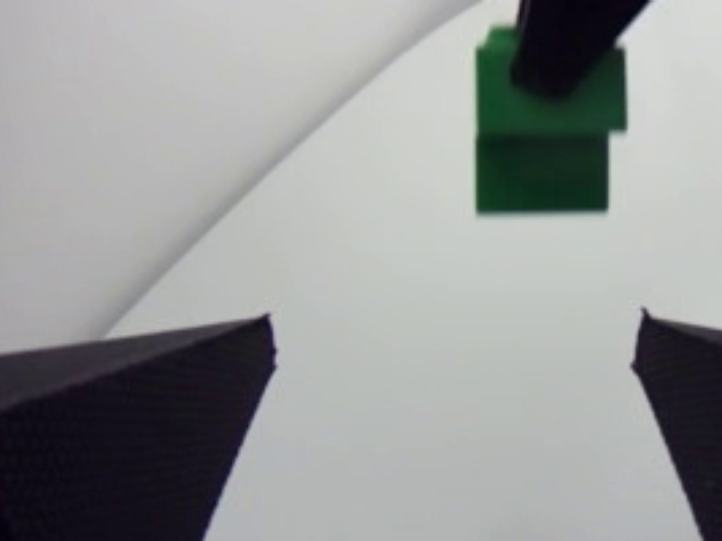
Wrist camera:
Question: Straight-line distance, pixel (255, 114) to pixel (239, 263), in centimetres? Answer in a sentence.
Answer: Going straight from pixel (255, 114) to pixel (239, 263) covers 21.7 centimetres.

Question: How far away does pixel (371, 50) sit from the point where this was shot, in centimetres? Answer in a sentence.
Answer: In this image, the depth of pixel (371, 50) is roughly 80.8 centimetres.

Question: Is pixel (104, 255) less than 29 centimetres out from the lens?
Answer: No

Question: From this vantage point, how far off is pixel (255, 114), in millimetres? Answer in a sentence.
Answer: In camera coordinates, pixel (255, 114) has a depth of 729 millimetres.

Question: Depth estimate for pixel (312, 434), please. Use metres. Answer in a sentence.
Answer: In camera coordinates, pixel (312, 434) has a depth of 0.403 metres.

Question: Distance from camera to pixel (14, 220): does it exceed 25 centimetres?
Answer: Yes

